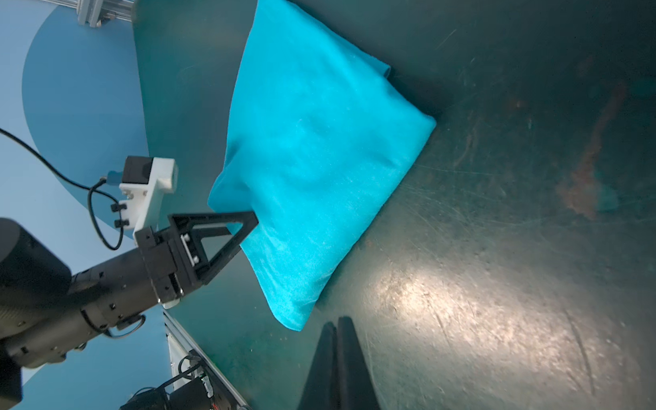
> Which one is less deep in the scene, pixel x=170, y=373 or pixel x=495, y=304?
The nearer one is pixel x=495, y=304.
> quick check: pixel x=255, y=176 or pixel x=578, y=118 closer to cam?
Pixel x=578, y=118 is the nearer one.
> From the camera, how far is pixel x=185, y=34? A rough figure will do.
41 centimetres.
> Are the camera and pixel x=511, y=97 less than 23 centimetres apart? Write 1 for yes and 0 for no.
1
